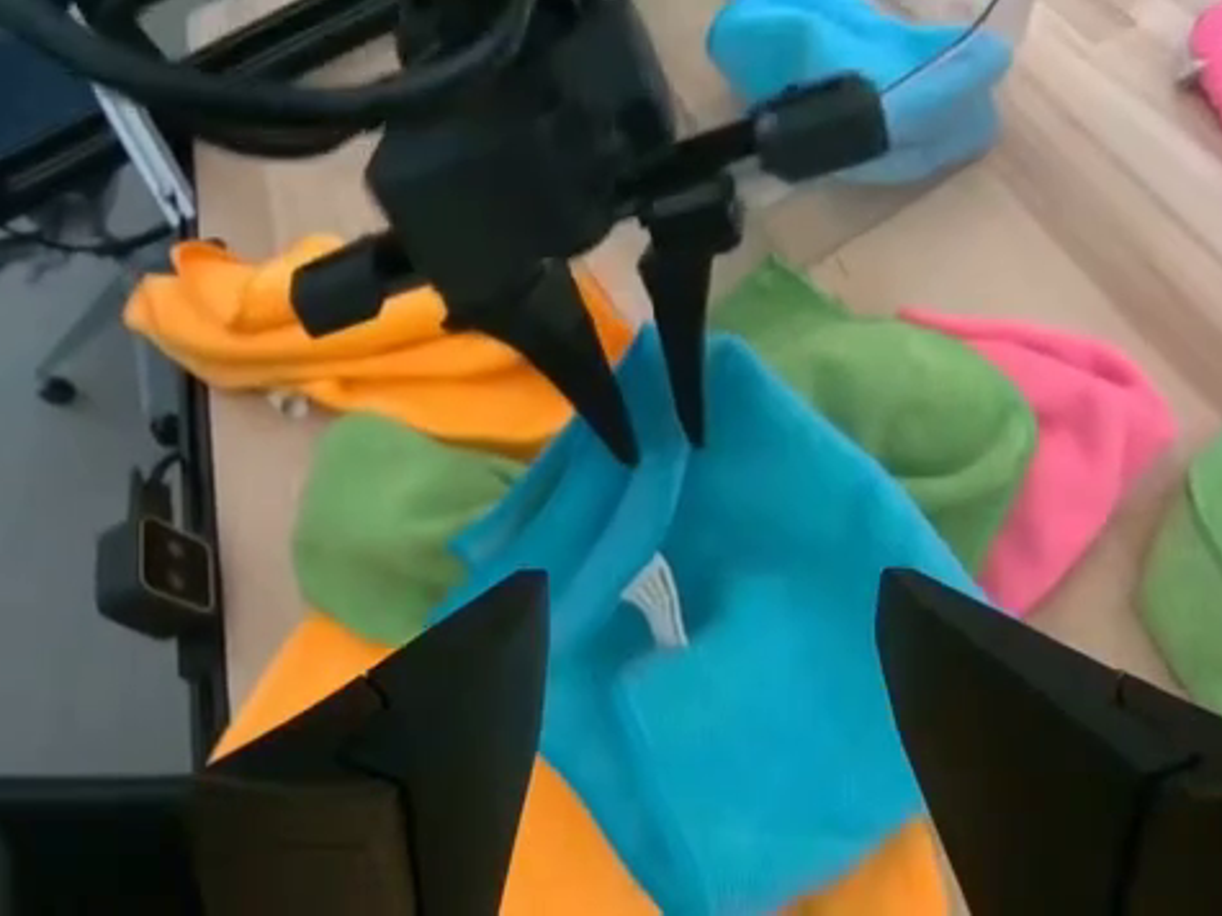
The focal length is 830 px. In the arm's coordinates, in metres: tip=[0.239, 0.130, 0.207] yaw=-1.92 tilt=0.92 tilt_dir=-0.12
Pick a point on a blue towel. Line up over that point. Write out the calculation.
Blue towel: at (729, 608)
Going straight down, the gripper lands at: (847, 800)
Error right in the picture ≈ -0.032 m
Error up in the picture ≈ 0.063 m
Picture right, in the arm's axes = (cos(yaw), sin(yaw)) = (cos(-1.92), sin(-1.92)) = (-0.342, -0.940)
Picture up, in the arm's axes = (-sin(yaw), cos(yaw)) = (0.940, -0.342)
Move = error right * picture right + error up * picture up = -0.032 * (-0.342, -0.940) + 0.063 * (0.940, -0.342) = (0.070, 0.009) m
Goal = tip + move = (0.239, 0.130) + (0.070, 0.009) = (0.309, 0.139) m
Distance to move = sqrt(0.070^2 + 0.009^2) = 0.071 m
Lined up to begin with (within 0.02 m)? 0.071 >= 0.02, so no
